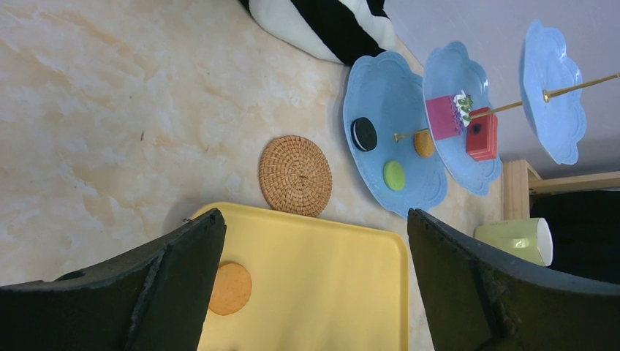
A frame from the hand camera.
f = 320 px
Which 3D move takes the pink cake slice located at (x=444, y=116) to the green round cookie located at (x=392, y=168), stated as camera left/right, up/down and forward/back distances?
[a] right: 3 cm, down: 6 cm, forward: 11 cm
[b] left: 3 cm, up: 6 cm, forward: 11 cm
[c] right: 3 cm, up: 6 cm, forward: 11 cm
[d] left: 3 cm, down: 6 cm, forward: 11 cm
[d]
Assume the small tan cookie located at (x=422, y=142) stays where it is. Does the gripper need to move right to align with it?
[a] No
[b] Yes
[b]
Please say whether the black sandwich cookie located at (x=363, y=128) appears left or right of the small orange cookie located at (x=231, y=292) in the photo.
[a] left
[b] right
[b]
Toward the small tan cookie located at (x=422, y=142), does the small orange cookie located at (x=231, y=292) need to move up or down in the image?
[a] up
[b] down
[a]
